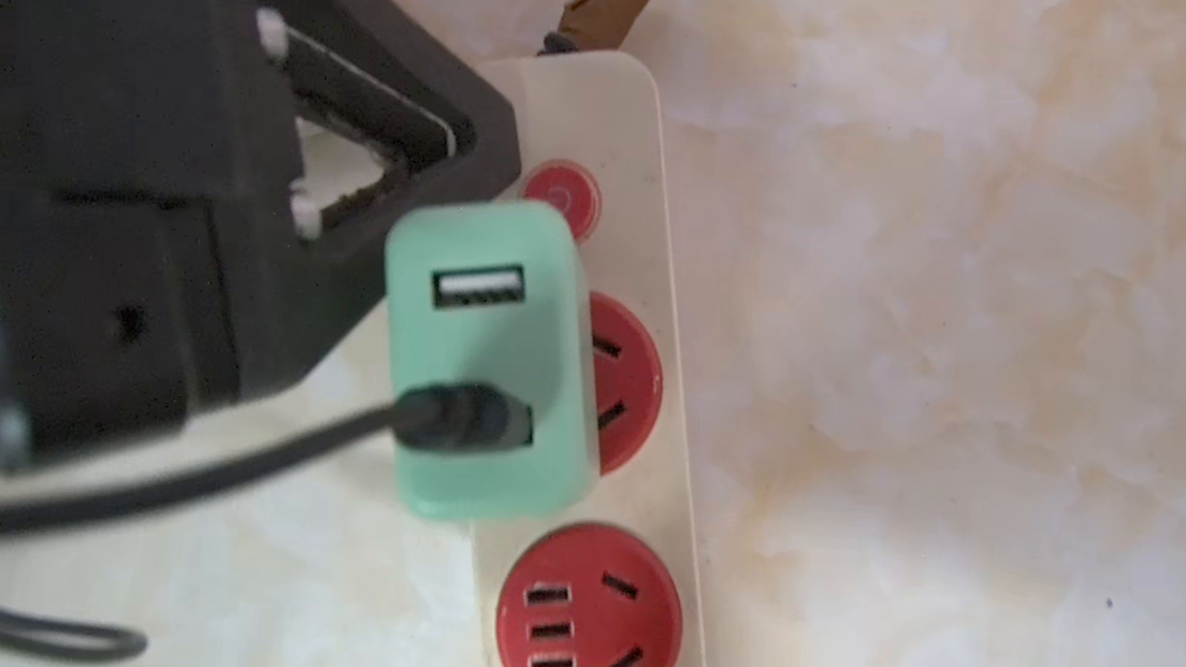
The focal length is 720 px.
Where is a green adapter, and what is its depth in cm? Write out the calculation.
Position in the image: (482, 264)
Opposite edges: (391, 365), (591, 354)
Apparent size = sqrt((591 - 391)^2 + (365 - 354)^2) = 200 px
True size: about 2.7 cm
Depth = focal length * true size / apparent size = 720 * 2.7 / 200 = 9.7 cm
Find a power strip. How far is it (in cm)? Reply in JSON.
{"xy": [582, 98], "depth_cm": 15.5}
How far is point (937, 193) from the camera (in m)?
0.182
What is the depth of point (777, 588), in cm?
17.4
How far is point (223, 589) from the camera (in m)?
0.176
